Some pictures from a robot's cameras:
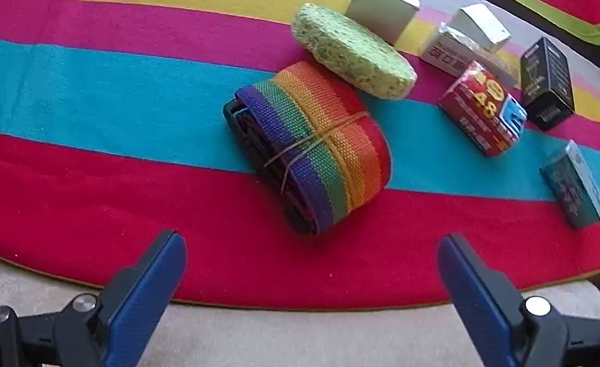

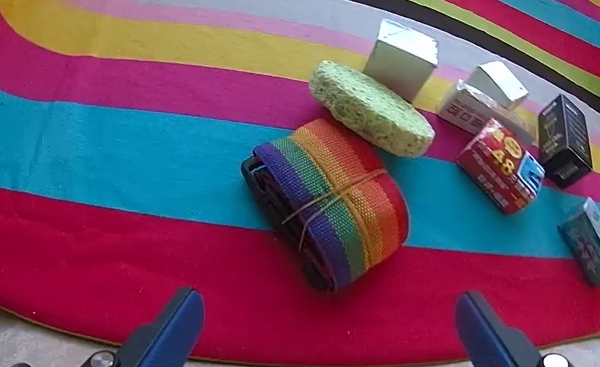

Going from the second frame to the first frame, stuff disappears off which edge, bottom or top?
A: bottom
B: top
B: top
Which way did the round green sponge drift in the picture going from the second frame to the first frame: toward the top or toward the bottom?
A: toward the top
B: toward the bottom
A: toward the top
